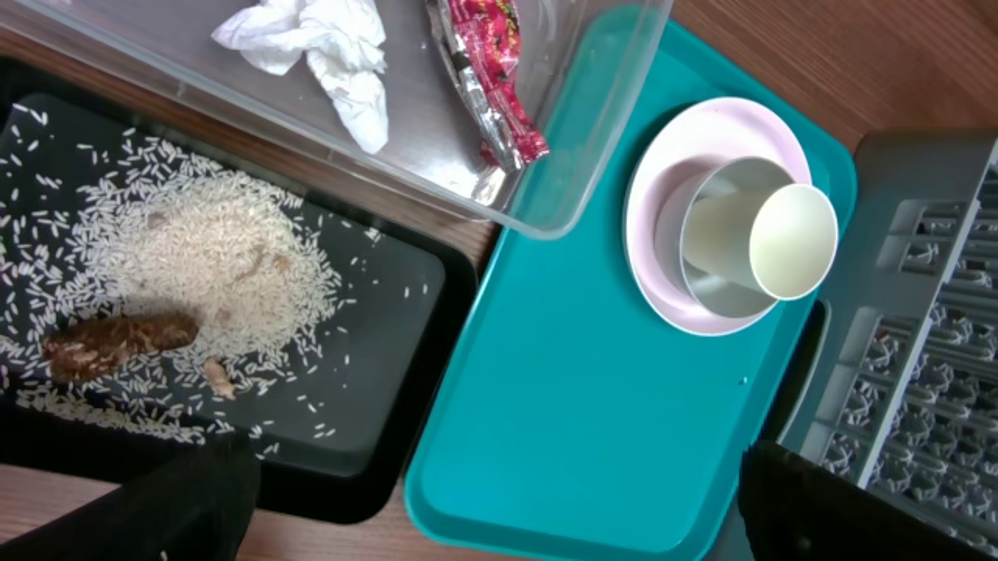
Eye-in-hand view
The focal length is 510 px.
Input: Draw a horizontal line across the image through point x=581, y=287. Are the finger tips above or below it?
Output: below
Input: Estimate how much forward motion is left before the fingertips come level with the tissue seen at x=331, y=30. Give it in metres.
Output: 0.204 m
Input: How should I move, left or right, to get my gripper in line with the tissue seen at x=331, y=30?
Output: left
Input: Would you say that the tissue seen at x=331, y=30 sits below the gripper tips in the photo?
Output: no
